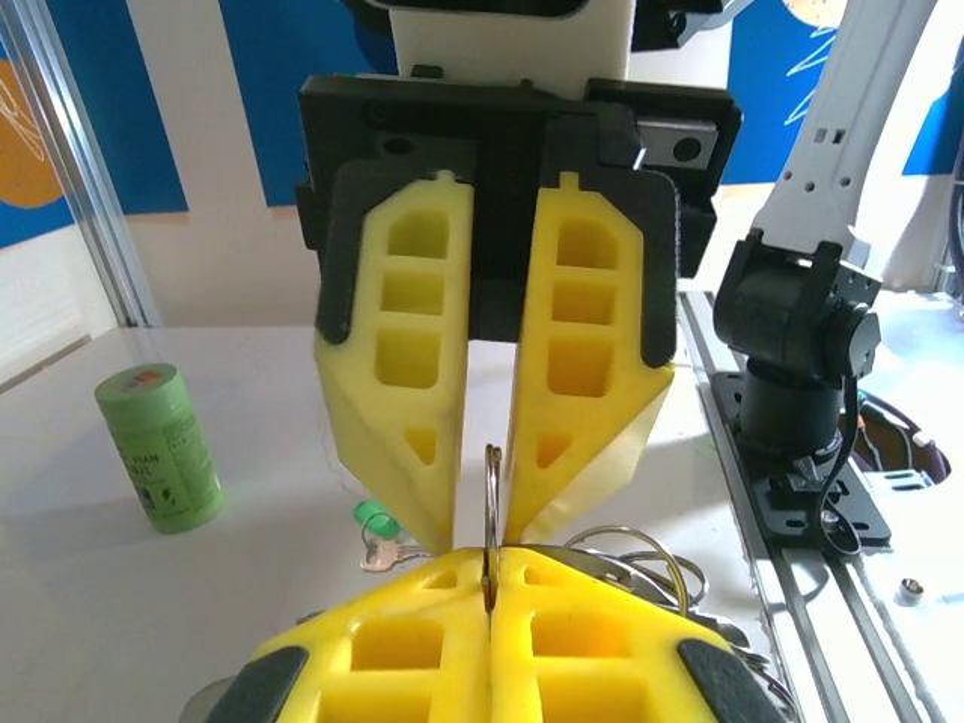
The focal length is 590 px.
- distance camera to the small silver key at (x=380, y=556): 0.368 metres
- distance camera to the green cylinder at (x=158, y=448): 0.372 metres
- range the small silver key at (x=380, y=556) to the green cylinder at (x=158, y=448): 0.156 metres
